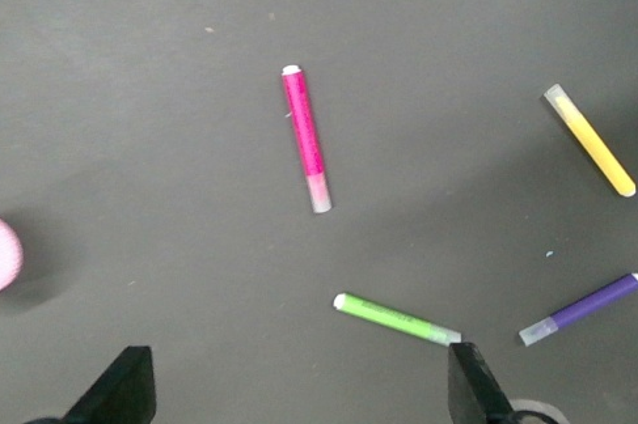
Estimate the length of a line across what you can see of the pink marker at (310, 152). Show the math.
Physical span ~ 13.4 cm
Edges: (290, 65), (324, 211)
Apparent span = sqrt((324 - 290)**2 + (211 - 65)**2) = 150 px
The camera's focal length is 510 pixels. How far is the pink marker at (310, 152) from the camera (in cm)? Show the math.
Depth = focal length * physical span / apparent span = 510 * 13.4 / 150 = 45.6 cm
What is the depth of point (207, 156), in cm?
46.1
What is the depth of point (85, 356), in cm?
49.7
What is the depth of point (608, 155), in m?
0.472
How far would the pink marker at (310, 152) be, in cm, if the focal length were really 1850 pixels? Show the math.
Depth = focal length * physical span / apparent span = 1850 * 13.4 / 150 = 165.3 cm
